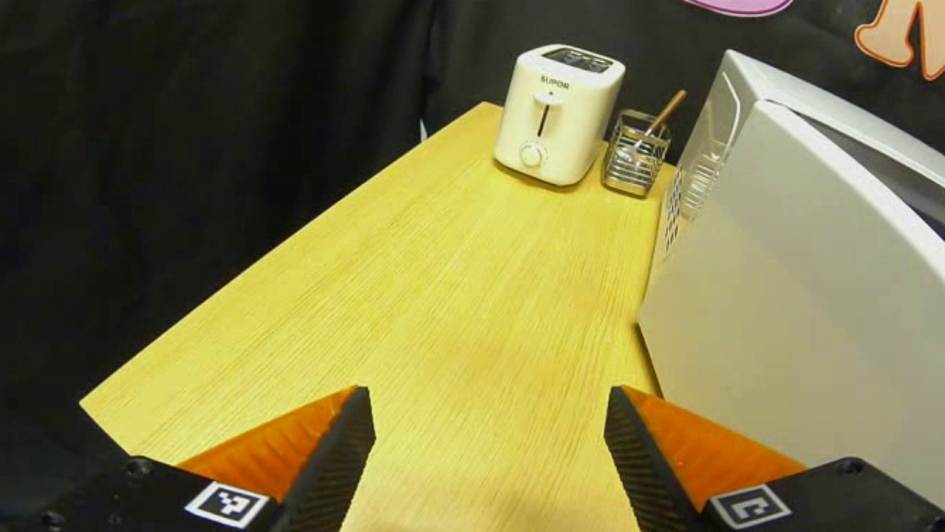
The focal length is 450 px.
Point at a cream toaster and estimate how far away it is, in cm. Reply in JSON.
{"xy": [560, 113], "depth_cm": 52.6}
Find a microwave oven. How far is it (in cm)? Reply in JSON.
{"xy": [833, 307], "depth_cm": 17.2}
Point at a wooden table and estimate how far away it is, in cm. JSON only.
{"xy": [453, 321], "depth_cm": 35.7}
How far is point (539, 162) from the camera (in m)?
0.561
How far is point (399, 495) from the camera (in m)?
0.217
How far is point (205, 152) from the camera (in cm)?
47.4
